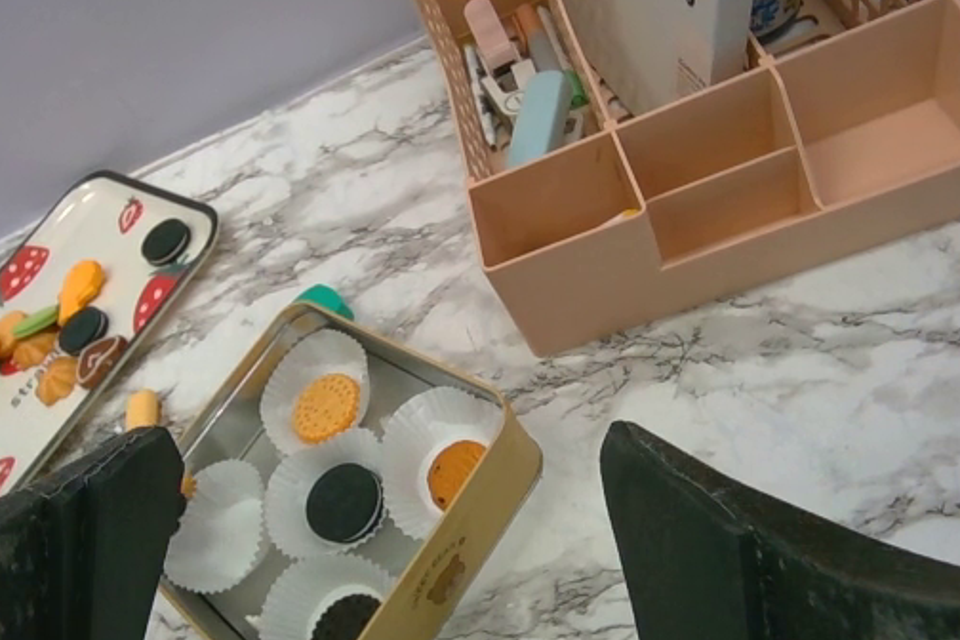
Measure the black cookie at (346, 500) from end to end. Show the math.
True size ≈ 4.6 cm
Edges: (327, 540), (363, 466)
Size in the image = √((363 − 327)² + (540 − 466)²) = 82 px
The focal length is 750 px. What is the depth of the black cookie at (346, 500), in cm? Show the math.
Depth = focal length × true size ÷ size in the image = 750 × 4.6 ÷ 82 = 42.1 cm
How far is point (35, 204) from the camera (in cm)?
80.1
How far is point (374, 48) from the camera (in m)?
0.69
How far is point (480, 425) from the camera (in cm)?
41.8
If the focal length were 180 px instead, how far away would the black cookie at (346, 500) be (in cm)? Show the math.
Depth = focal length × true size ÷ size in the image = 180 × 4.6 ÷ 82 = 10.1 cm
